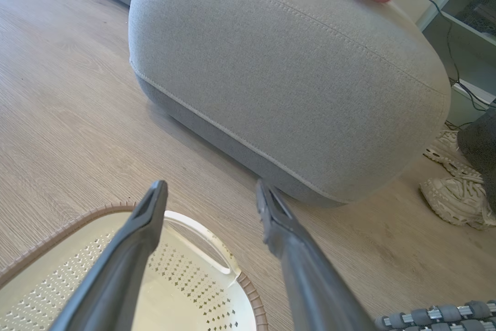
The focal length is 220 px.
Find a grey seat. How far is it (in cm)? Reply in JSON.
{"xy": [293, 91], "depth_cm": 33.9}
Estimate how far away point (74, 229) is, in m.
0.218
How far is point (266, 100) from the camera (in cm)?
36.6
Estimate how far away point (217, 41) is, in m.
0.355
